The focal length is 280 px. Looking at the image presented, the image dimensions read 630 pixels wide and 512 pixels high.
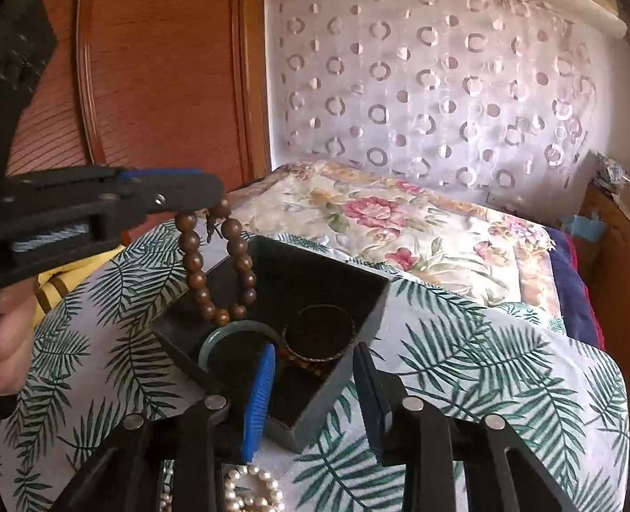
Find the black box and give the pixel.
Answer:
(374,293)

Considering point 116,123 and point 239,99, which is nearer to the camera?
point 116,123

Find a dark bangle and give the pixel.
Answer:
[320, 309]

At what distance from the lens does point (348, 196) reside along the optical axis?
114.9 cm

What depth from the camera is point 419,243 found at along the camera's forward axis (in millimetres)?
853

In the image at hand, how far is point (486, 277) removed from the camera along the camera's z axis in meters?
0.712

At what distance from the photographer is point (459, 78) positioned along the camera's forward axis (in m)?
1.339

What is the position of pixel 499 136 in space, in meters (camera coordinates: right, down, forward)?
(1.200, -0.814, 1.410)

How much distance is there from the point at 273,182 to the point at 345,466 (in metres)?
1.179

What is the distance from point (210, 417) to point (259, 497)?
12.1cm

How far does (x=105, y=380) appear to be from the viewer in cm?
18.1

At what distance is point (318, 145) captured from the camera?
2.078 meters

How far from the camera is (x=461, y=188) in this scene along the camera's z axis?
173.9 centimetres

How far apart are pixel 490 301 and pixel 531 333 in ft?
1.624

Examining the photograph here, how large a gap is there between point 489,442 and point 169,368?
9.05 inches

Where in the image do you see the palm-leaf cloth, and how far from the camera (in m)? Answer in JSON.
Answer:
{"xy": [473, 384], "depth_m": 0.176}

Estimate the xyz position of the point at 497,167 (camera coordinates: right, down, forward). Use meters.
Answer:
(1.224, -0.632, 1.521)

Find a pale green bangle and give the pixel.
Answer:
[225, 334]

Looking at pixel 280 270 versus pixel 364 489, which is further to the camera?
pixel 280 270

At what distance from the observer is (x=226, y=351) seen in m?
0.208
